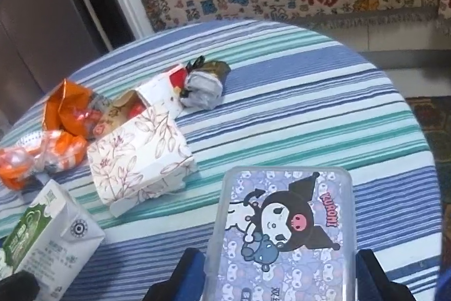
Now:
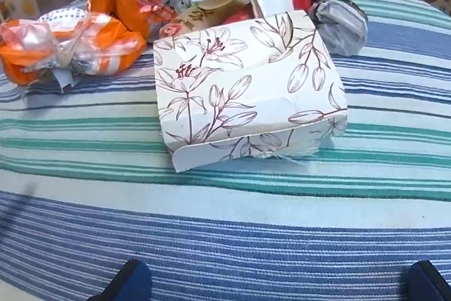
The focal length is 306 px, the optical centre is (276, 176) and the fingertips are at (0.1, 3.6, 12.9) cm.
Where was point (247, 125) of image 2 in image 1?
[140, 183]
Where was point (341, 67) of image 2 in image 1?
[208, 119]
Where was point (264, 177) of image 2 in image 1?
[163, 207]
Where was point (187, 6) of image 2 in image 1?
[107, 105]
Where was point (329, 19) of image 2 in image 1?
[193, 88]
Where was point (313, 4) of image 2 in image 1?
[187, 76]
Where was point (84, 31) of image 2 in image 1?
[47, 146]
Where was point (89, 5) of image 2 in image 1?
[44, 124]
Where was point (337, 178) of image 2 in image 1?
[201, 196]
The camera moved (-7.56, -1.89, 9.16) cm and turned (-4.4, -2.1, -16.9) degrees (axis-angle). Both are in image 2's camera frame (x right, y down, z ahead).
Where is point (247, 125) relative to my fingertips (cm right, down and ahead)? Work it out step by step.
Same point in image 1: (140, 183)
Lens distortion: too large to triangulate
Depth: about 11.5 cm
Right of the camera = (x - centre x) * depth / focal length = (247 - 276) * 11.5 / 306 = -1.1 cm
Down from the camera = (y - centre y) * depth / focal length = (125 - 176) * 11.5 / 306 = -1.9 cm
Offset = (right, down, depth) - fingertips = (-1.1, -1.9, 11.5) - (0.1, 3.6, 12.9) = (-1.2, -5.5, -1.4) cm
Would closing now pinch that exact spot? no
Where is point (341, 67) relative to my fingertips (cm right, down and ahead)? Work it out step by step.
Same point in image 1: (208, 119)
Lens distortion: small
Corrected for the turn = (208, 119) rotated by (4.4, 2.1, 16.9) degrees = (241, 79)
Shift in x = 241 - 341 = -100 px
Pixels from centre = 241 - 276 = -35 px
Depth = (focal length * move right - pixels from centre * move ahead) / shift = (306 * (-7.56) - (-35) * 9.16) / (-100) = (-2313.36 - (-320.6)) / (-100) = -1992.76 / (-100) = 19.9 cm
Right of the camera: about 4.5 cm
Down from the camera: about -7.5 cm
Offset = (right, down, depth) - fingertips = (4.5, -7.5, 19.9) - (0.1, 3.6, 12.9) = (4.4, -11.1, 7.0) cm
Would closing now pinch that exact spot? no
